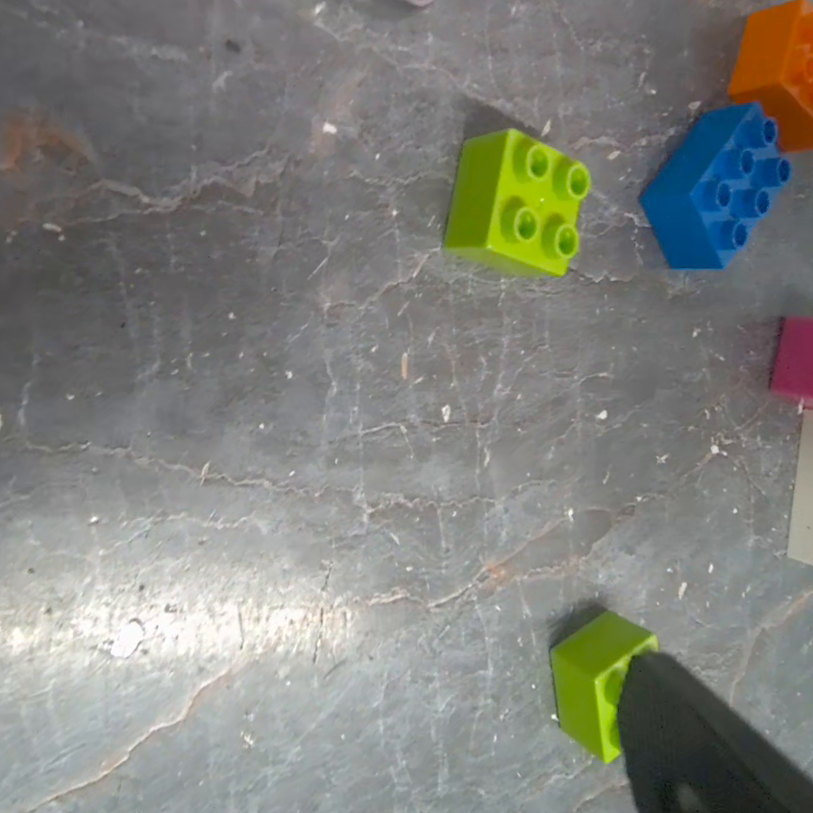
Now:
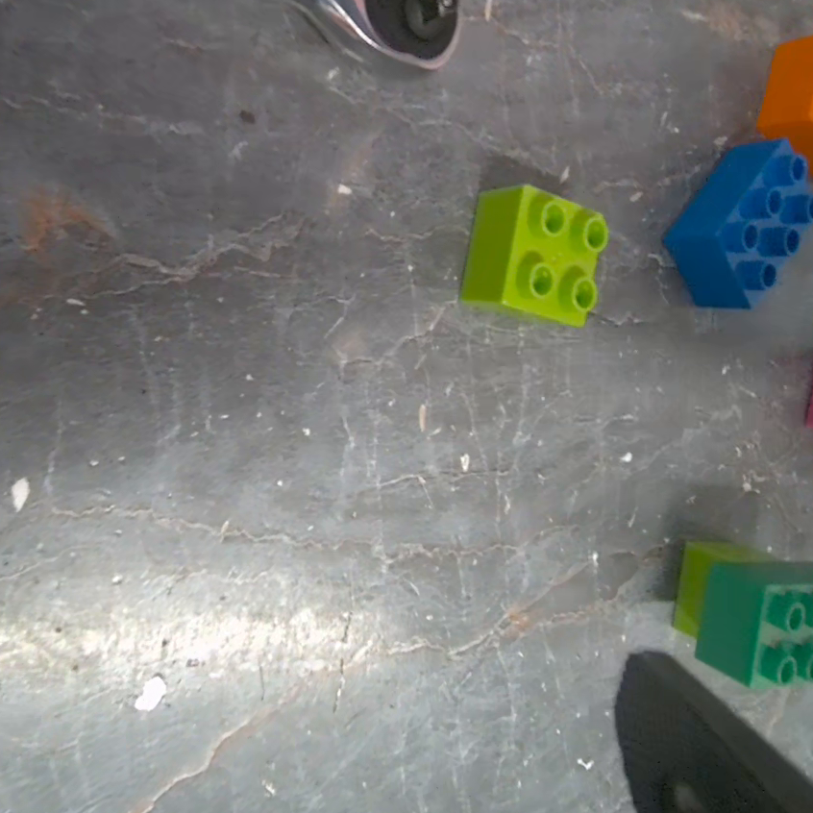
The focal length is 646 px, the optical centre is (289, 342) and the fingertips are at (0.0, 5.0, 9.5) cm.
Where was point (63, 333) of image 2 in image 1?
[39, 260]
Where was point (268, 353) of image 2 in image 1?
[251, 291]
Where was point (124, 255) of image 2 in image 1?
[103, 181]
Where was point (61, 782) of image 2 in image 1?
[32, 730]
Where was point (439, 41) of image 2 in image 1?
out of view
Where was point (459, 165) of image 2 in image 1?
[444, 112]
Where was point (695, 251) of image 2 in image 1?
[670, 211]
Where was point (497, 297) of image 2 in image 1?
[481, 241]
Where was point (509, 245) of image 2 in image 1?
[494, 188]
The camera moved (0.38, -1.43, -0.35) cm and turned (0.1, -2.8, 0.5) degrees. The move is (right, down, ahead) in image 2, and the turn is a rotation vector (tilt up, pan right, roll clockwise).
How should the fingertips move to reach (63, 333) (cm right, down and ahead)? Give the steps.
In image 1: (39, 260)
Lens distortion: small
Without the rotation = (39, 260) rotated by (-0.1, 2.8, -0.5) degrees = (74, 265)
Parallax in y = 265 − 333 = -68 px
Pixels from centre = 265 − 342 = -77 px
Depth = (focal length × move down − pixels from centre × move ahead) / parallax = (646 × (-1.43) − (-77) × (-0.35)) / (-68) = (-923.78 − 26.95) / (-68) = -950.73 / (-68) = 14.0 cm
Right of the camera = (x − centre x) × depth / focal length = (63 − 289) × 14.0 / 646 = -4.9 cm
Down from the camera = (y − centre y) × depth / focal length = (333 − 342) × 14.0 / 646 = -0.2 cm
From the fingertips = (right, down, depth) − fingertips = (-4.9, -0.2, 14.0) − (0.0, 5.0, 9.5) = (-4.9, -5.2, 4.5) cm
Between the fingers? no
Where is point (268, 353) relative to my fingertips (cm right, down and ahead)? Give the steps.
In image 1: (251, 291)
Lens distortion: small, but non-square pixels can throw off triangulation
Estimated depth ≈ 16.9 cm
Right of the camera = (x − centre x) × depth / focal length = (268 − 289) × 16.9 / 646 = -0.5 cm
Down from the camera = (y − centre y) × depth / focal length = (353 − 342) × 16.9 / 646 = 0.3 cm
From the fingertips = (right, down, depth) − fingertips = (-0.5, 0.3, 16.9) − (0.0, 5.0, 9.5) = (-0.5, -4.7, 7.4) cm
Between the fingers? no
